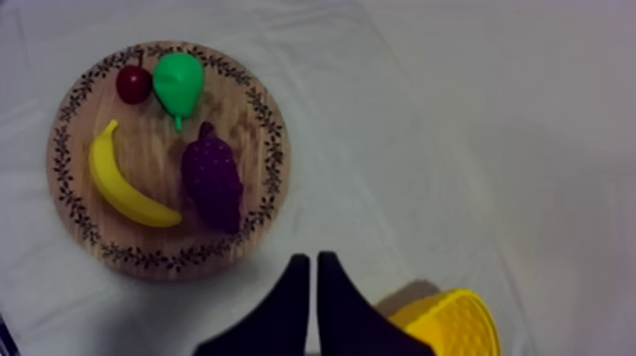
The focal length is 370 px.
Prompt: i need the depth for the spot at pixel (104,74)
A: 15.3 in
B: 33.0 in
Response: A

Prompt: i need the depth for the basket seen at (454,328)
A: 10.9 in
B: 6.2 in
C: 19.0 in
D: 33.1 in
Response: C

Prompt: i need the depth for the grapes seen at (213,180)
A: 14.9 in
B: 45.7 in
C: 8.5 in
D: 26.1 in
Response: A

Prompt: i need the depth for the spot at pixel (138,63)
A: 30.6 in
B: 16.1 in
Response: B

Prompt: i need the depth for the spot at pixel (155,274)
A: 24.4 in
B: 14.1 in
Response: B

